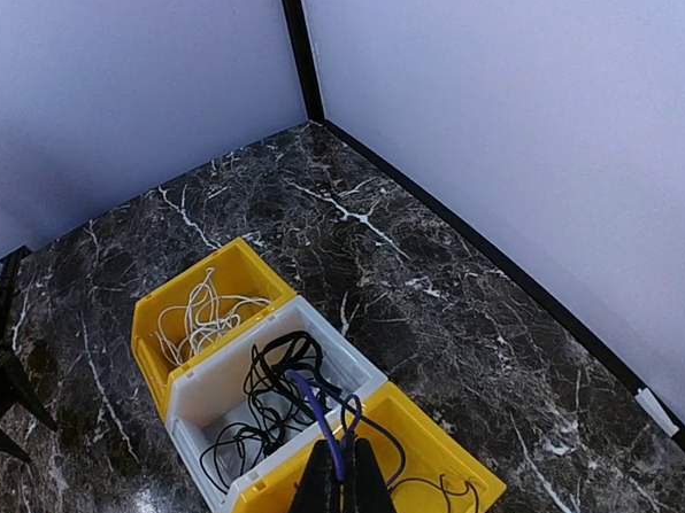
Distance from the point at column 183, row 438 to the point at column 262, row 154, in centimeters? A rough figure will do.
55 centimetres

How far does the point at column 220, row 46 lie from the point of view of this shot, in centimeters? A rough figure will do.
67 centimetres

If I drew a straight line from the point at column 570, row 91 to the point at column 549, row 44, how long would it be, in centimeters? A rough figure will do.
5 centimetres

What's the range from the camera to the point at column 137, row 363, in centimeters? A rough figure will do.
42 centimetres

